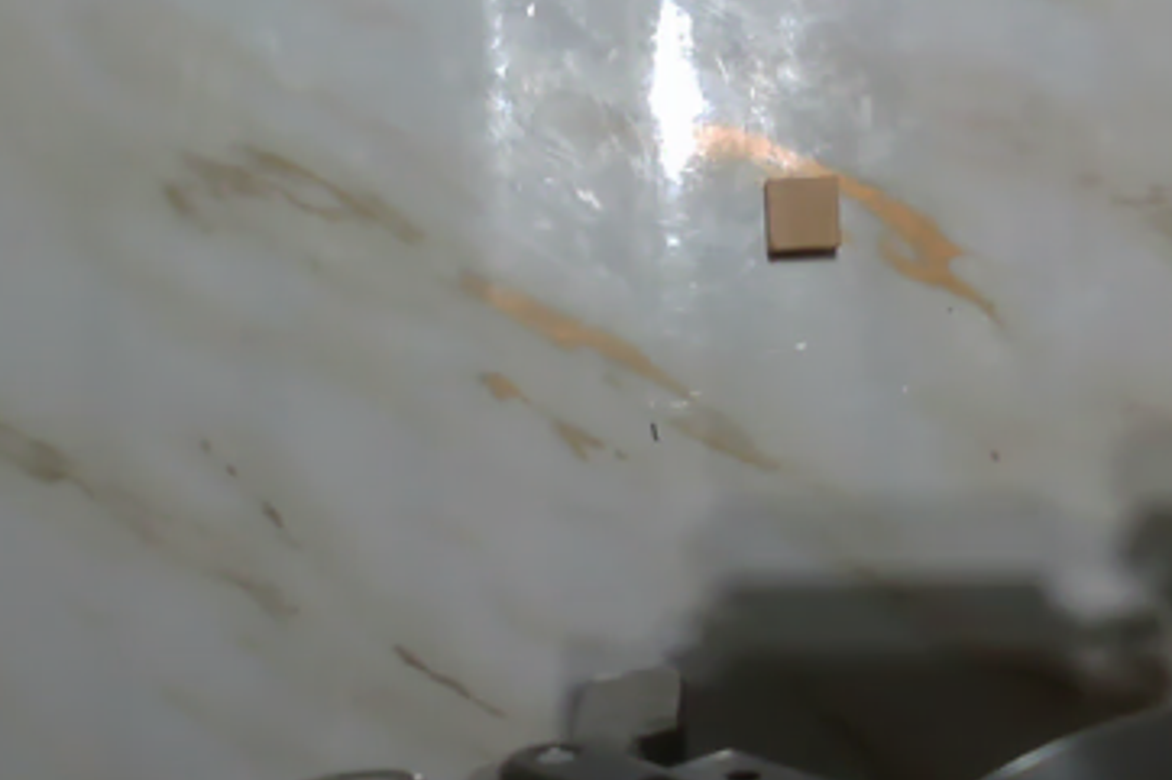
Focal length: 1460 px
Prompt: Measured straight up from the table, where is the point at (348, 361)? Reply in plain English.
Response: Measured up from the table, the point at (348, 361) is at 0.0 cm.

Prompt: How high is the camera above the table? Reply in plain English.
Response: The lens's height over the table is 42.6 cm.

